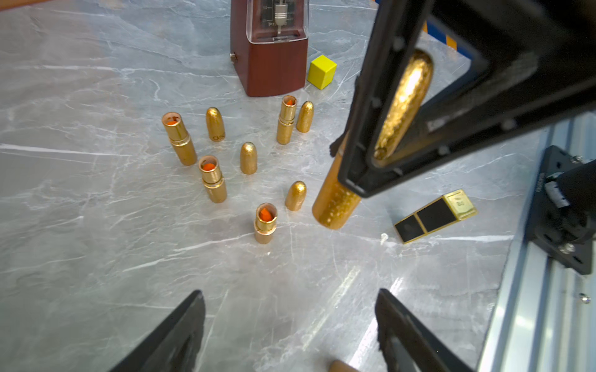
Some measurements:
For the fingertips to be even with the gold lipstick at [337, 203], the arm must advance 1.7 centimeters.
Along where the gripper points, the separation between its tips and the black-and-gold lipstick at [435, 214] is 9.2 centimeters.
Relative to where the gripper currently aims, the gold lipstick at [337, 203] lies 2.0 centimeters to the right and 3.8 centimeters up.
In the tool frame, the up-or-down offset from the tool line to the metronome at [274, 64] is 9.3 centimeters up.
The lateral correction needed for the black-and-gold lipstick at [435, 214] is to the right.
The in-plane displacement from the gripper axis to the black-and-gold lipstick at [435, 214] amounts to 12.9 centimeters to the right and 2.1 centimeters down.
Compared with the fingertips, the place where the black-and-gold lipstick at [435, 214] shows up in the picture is higher.
